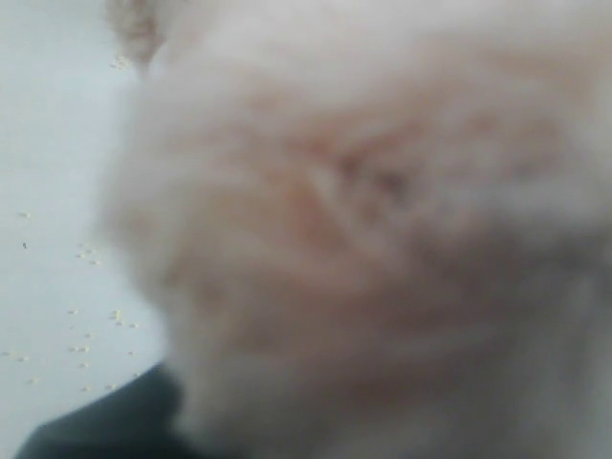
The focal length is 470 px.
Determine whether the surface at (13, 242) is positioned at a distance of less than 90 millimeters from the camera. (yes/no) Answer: No.
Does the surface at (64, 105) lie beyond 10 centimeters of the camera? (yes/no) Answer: Yes.
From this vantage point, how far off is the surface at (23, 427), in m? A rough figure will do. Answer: 0.19 meters.
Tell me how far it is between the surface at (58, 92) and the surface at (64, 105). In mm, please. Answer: 6 millimeters.
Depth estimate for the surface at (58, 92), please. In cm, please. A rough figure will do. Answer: 22 centimeters.
